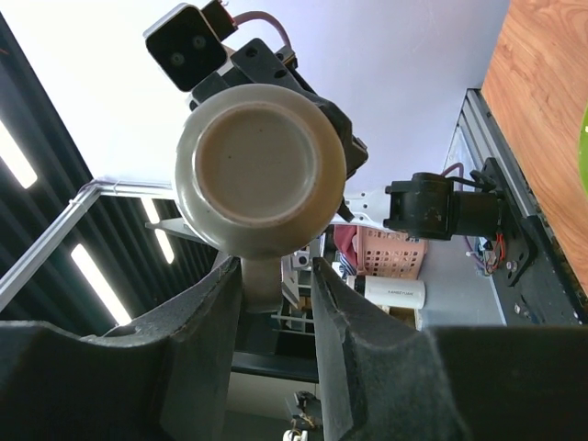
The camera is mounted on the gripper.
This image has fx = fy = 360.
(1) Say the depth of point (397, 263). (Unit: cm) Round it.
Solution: 92cm
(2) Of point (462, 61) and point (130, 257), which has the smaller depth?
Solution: point (462, 61)
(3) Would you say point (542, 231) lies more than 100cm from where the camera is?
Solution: no
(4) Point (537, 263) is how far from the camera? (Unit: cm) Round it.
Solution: 40cm
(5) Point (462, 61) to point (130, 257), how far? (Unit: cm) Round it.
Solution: 308cm
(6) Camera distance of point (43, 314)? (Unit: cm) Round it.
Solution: 239cm
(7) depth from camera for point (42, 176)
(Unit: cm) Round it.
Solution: 229cm
